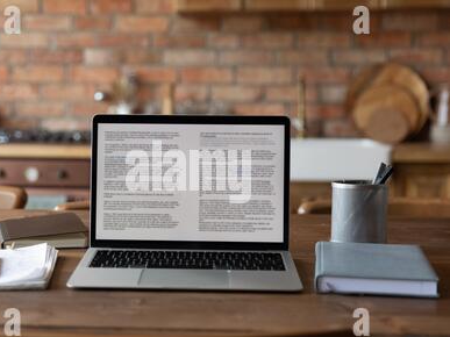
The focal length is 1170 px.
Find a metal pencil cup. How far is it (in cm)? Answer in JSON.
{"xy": [358, 212], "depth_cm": 179.5}
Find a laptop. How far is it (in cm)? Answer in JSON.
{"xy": [188, 203], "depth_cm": 181.5}
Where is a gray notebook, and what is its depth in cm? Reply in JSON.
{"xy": [373, 270], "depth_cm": 161.6}
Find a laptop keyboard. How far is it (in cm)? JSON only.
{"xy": [188, 259], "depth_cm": 174.7}
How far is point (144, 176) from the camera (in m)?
1.82
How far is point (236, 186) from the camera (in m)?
1.81
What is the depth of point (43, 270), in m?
1.66
